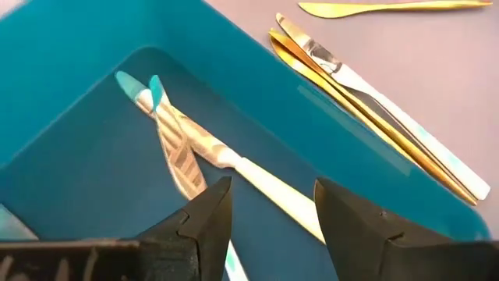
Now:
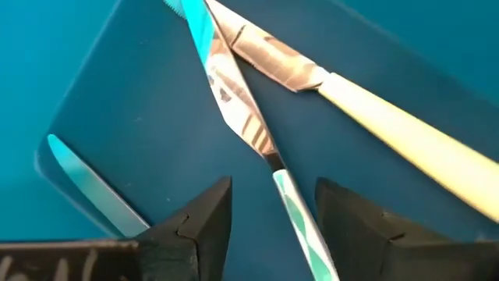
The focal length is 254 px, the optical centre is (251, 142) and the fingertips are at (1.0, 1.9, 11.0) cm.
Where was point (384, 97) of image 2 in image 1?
[275, 175]
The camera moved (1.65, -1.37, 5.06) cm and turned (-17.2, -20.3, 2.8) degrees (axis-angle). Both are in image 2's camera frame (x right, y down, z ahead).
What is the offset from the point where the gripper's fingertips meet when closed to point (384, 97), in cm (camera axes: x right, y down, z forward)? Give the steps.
Same point in image 1: (275, 175)
Lens distortion: small, but the point shifts too little to triangulate reliably
Depth ~ 10.8 cm
Right of the camera = (x - centre x) * depth / focal length = (384 - 251) * 10.8 / 254 = 5.7 cm
Down from the camera = (y - centre y) * depth / focal length = (97 - 142) * 10.8 / 254 = -1.9 cm
From the fingertips = (right, down, depth) - fingertips = (5.7, -1.9, 10.8) - (1.0, 1.9, 11.0) = (4.7, -3.8, -0.2) cm
Between the fingers? no
